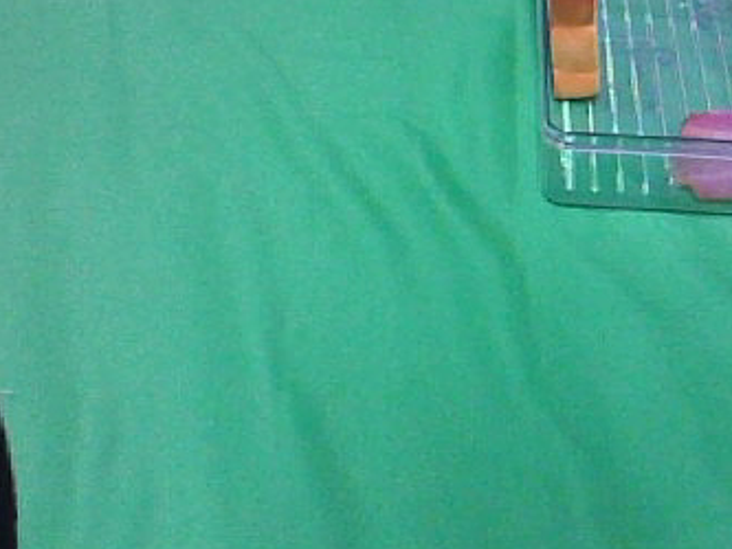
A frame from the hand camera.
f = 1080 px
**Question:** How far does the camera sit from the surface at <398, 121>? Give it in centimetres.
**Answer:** 48.6

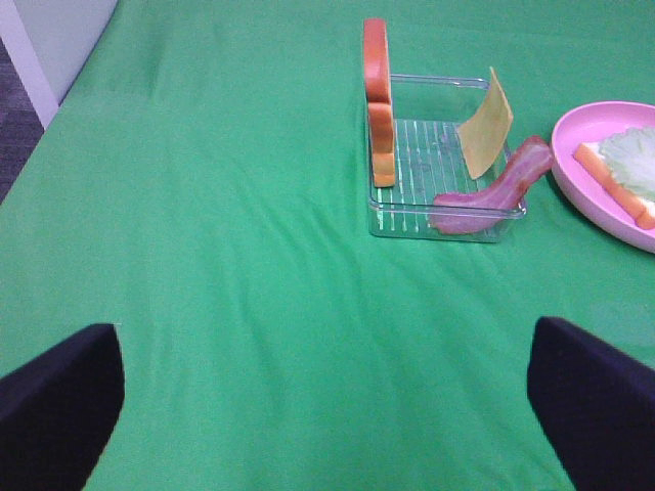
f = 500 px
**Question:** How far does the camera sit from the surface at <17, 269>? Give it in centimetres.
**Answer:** 42.1

